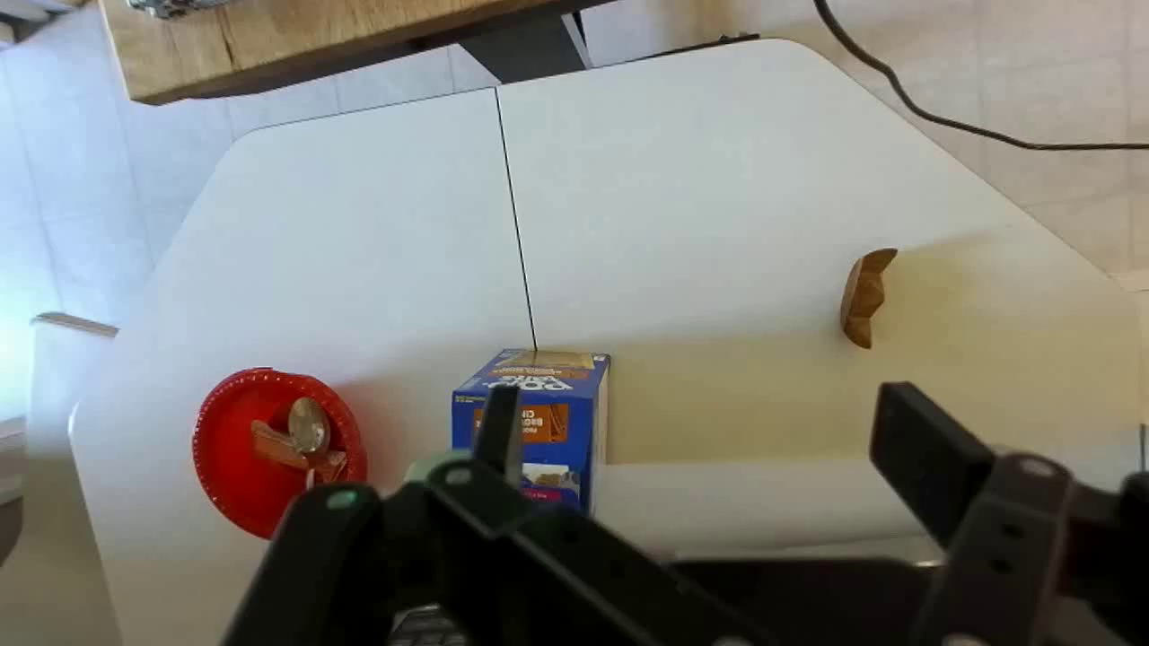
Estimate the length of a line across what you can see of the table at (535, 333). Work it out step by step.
Real size ≈ 84.5 cm
Edges: (81, 404), (1070, 250)
Size in the image = sqrt((1070 - 81)^2 + (404 - 250)^2) = 1001 px
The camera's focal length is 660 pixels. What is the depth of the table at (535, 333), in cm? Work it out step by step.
Depth = focal length * real size / size in the image = 660 * 84.5 / 1001 = 55.7 cm
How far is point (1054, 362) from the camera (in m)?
0.499
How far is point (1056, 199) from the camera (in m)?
1.171
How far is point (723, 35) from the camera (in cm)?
119.9
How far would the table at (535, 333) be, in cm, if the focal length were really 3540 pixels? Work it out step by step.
Depth = focal length * real size / size in the image = 3540 * 84.5 / 1001 = 298.8 cm
